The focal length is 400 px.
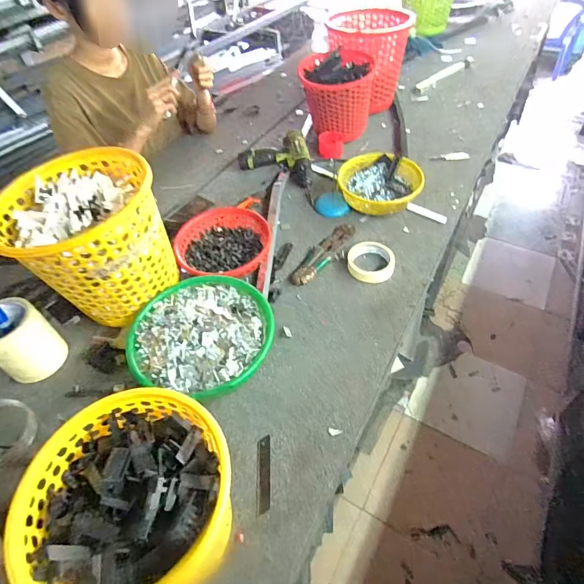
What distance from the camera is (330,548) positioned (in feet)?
4.508

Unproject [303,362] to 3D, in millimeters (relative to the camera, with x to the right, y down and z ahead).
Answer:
(21, 118, 691)

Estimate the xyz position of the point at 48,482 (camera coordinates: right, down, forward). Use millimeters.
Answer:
(-254, 196, 435)

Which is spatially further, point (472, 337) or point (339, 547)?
point (472, 337)

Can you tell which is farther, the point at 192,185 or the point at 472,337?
the point at 472,337

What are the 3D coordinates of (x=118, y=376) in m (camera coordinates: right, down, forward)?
(-0.294, 0.141, 0.695)

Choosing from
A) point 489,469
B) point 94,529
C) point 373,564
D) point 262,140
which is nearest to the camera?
point 94,529

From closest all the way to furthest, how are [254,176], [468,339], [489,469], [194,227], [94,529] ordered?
[94,529], [194,227], [254,176], [489,469], [468,339]

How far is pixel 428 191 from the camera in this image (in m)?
0.948

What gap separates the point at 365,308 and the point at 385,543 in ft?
3.479

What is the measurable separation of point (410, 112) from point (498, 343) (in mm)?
1184

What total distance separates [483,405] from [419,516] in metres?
0.563

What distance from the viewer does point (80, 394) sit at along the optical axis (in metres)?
0.684

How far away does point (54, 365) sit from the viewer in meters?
0.704

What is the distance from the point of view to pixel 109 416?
1.541 feet

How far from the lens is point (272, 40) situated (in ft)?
8.177

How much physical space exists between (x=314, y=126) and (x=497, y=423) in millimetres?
1412

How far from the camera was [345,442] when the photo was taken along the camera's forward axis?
60.3cm

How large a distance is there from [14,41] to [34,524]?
198.7 centimetres

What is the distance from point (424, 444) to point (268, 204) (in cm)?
118.8

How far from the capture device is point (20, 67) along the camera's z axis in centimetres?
171.0

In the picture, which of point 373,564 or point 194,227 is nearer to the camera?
point 194,227

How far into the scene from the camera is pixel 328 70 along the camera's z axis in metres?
0.988
